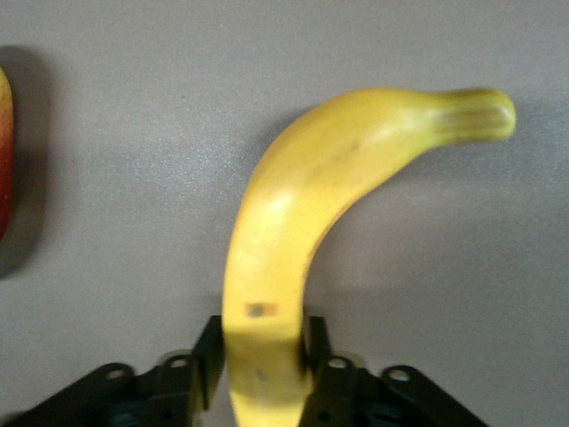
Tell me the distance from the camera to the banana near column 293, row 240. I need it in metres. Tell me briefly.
Close to 0.127 m.
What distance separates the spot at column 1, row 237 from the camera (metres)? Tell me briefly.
Approximately 0.164 m.
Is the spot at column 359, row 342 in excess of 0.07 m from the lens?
yes
